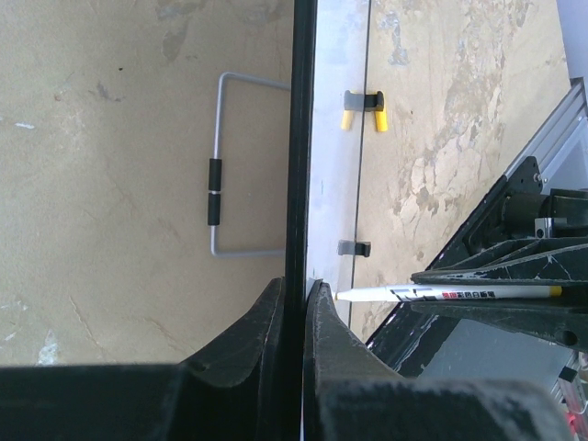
1. Determine whether the board at pixel <301, 138> is positioned farther from the camera than the surface at <481, 145>. Format: JSON
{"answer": false}
2. How much is the distance from the bench at pixel <62, 138> to the board at pixel <301, 138>? In cm, please. Round it. Format: JSON
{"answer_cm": 23}
3. Could you estimate how far the bench at pixel <62, 138> is from the camera? In cm, please. Round it. Format: JSON
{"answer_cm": 28}
4. camera to the surface at <15, 292> distance pls
In cm, please. Round it. Format: JSON
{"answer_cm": 27}
5. quick q: the pen at pixel <447, 293> farther from cam than the surface at <502, 223>? Format: JSON
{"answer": false}
6. Give me the depth of the surface at <472, 27>. In cm, please. Round it. Format: JSON
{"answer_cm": 48}
7. Which is farther from the spot the photo was taken from, the surface at <300, 188> or the surface at <482, 169>? Format: JSON
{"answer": "surface at <482, 169>"}
